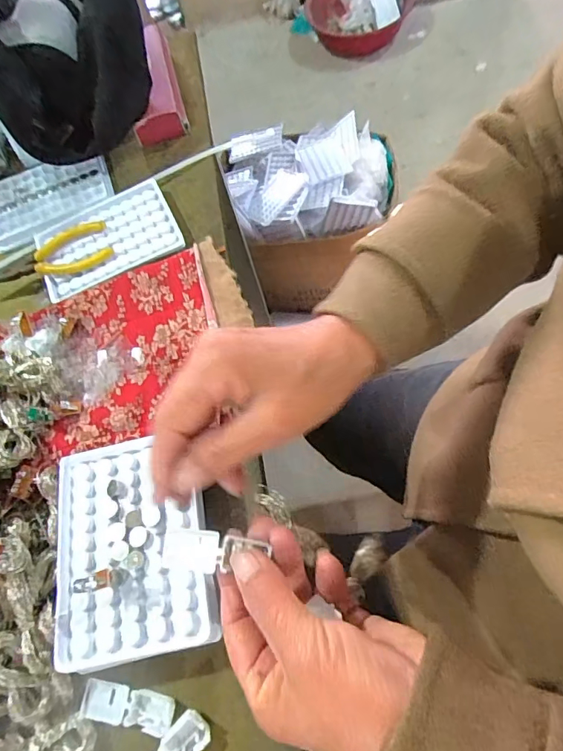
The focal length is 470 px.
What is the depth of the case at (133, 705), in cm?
27.4
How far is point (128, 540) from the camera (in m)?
0.29
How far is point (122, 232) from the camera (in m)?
0.43
